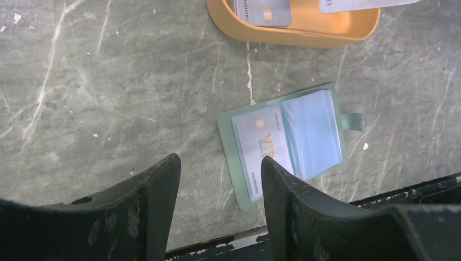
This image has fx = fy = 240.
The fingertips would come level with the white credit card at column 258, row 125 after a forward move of 80 mm.
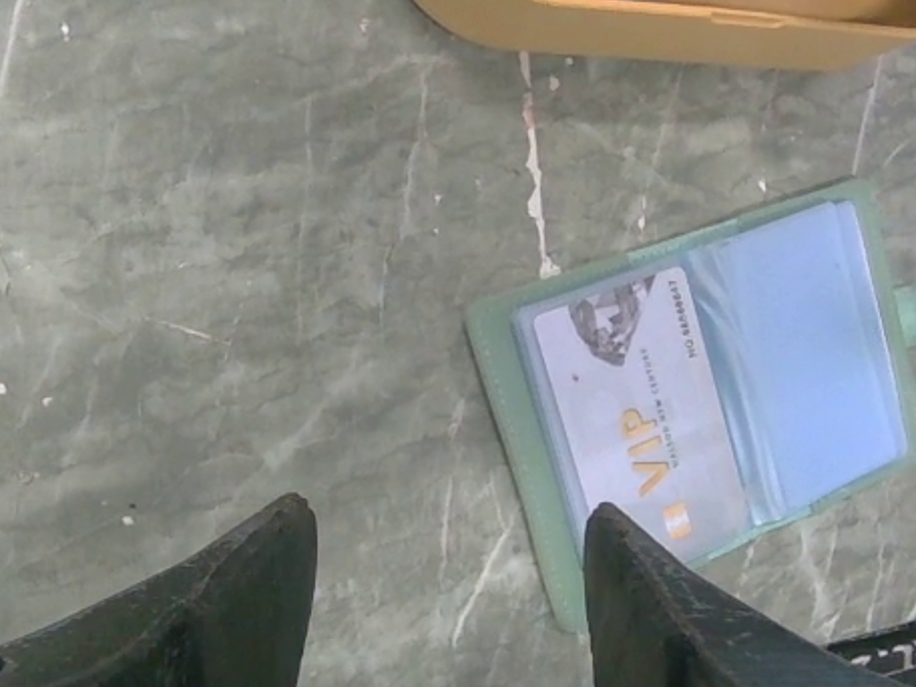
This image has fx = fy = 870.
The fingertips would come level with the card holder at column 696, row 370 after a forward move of 102 mm.
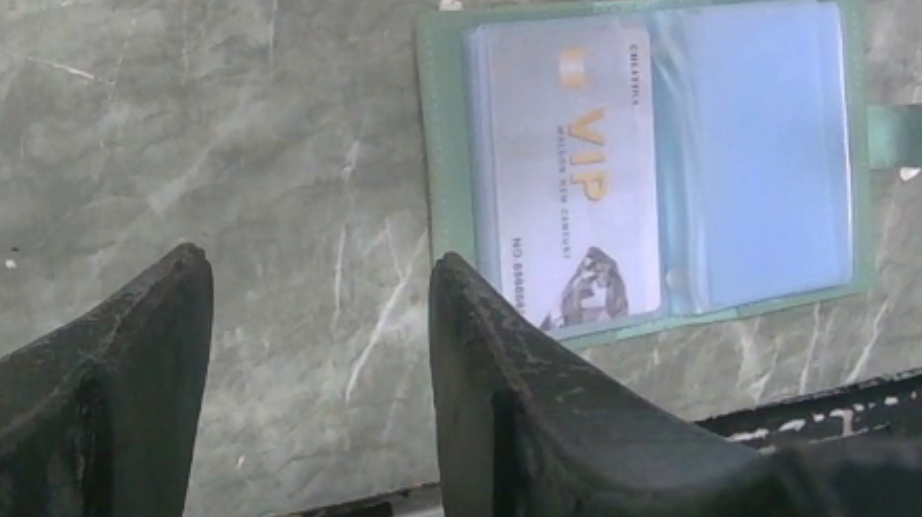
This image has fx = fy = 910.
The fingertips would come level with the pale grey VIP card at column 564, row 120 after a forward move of 93 mm.
